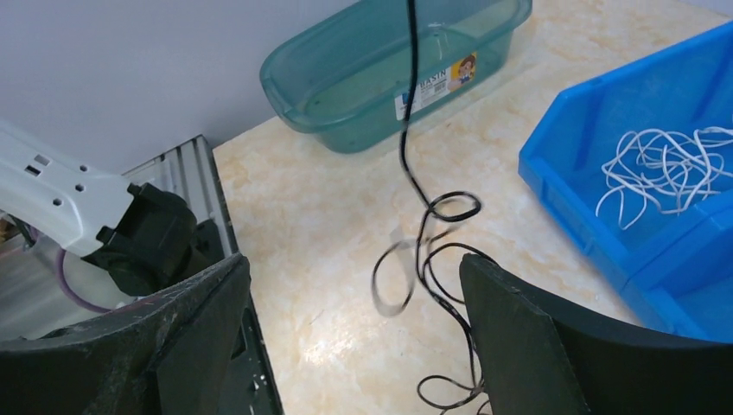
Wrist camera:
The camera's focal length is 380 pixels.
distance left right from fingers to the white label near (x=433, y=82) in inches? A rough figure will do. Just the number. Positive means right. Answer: 3
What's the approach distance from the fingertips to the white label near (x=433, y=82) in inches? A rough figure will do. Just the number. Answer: 13
